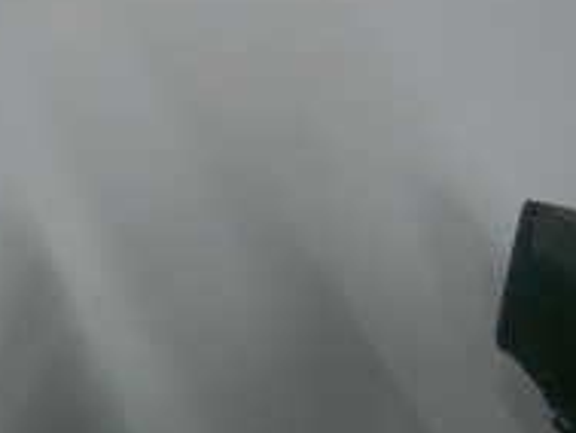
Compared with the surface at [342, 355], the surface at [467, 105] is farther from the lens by 29 mm.
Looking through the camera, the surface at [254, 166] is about 141 mm away.
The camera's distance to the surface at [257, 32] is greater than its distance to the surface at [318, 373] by 30 mm.
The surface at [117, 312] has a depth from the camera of 123 mm.
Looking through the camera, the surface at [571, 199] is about 152 mm away.
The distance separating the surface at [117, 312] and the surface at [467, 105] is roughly 90 mm.
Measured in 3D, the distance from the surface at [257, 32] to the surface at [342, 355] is 76 mm.
